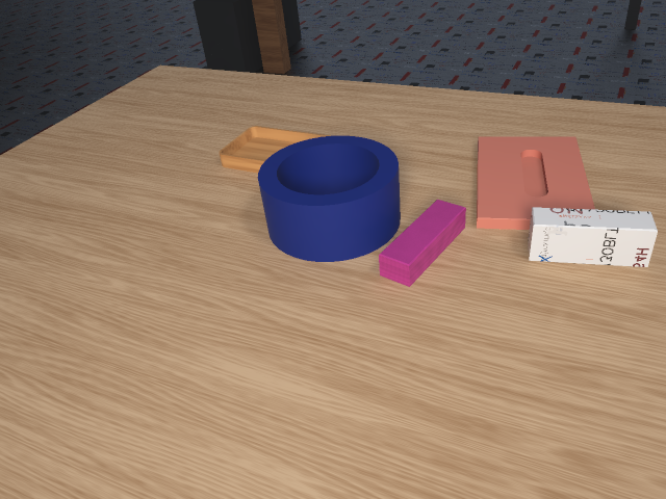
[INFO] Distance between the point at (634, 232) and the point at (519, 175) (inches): 4.8
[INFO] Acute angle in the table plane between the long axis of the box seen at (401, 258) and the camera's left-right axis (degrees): 53
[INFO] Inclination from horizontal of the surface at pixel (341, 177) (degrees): 90
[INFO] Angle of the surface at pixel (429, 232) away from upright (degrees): 90
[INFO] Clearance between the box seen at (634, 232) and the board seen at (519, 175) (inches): 0.6
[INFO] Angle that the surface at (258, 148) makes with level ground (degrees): 0
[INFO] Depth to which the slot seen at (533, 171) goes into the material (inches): 0.3
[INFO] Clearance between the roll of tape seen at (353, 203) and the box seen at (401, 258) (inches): 0.7
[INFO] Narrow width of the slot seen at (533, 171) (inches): 0.7
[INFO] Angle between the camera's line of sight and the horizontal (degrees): 37
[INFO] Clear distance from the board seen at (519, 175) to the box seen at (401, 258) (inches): 0.3
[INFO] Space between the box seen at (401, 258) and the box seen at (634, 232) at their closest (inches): 1.8
